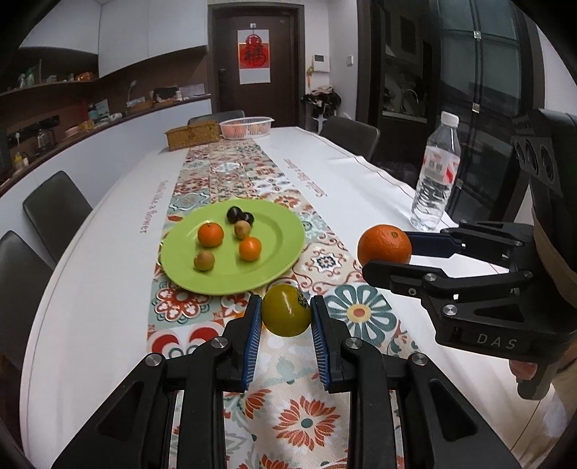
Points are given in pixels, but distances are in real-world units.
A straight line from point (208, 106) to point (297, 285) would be 190.4 cm long.
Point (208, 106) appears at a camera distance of 155.2 cm.
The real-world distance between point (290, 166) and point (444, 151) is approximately 42.1 cm.
